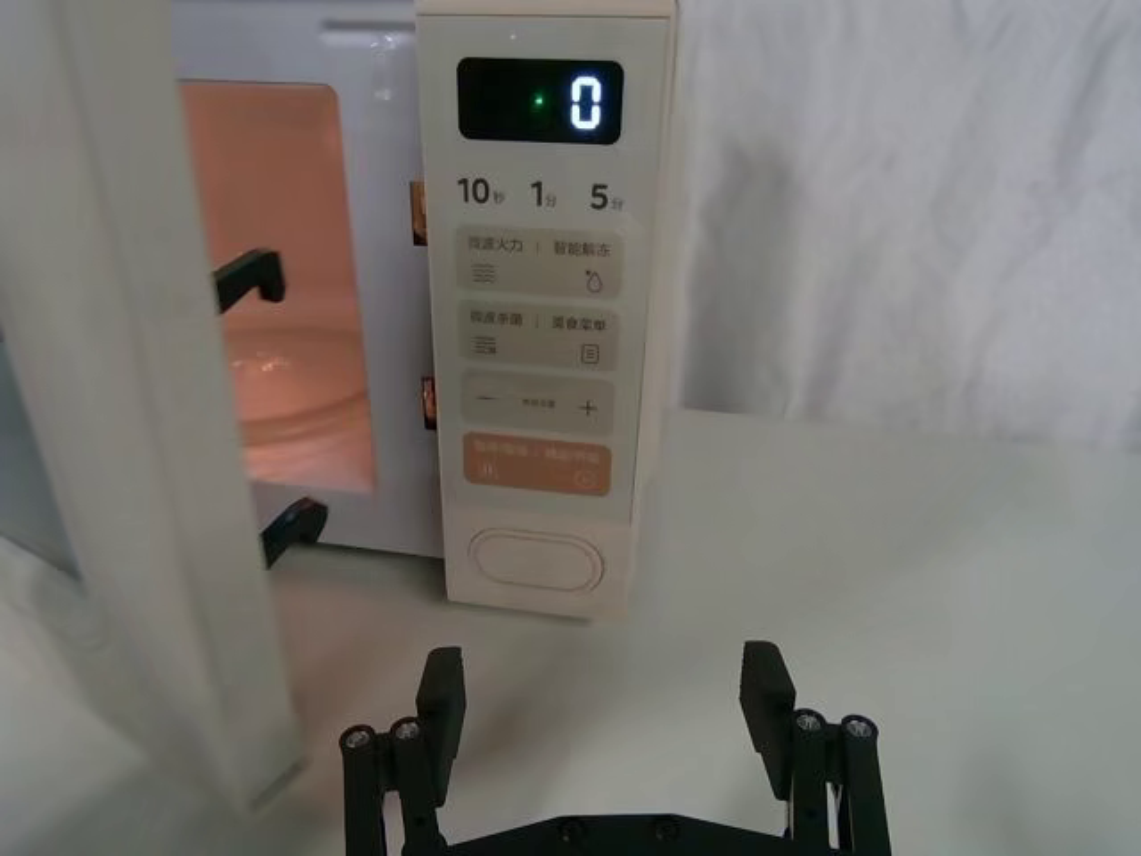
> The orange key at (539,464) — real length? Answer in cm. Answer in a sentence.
The length of the orange key at (539,464) is about 5.8 centimetres.
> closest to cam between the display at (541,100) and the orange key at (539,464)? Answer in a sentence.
Depth-wise, of the display at (541,100) and the orange key at (539,464), the nearer is the display.
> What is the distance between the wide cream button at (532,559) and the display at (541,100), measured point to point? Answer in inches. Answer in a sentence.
The Euclidean distance from the wide cream button at (532,559) to the display at (541,100) measures 6.9 inches.
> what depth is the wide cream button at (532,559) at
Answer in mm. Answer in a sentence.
In camera coordinates, the wide cream button at (532,559) has a depth of 296 millimetres.
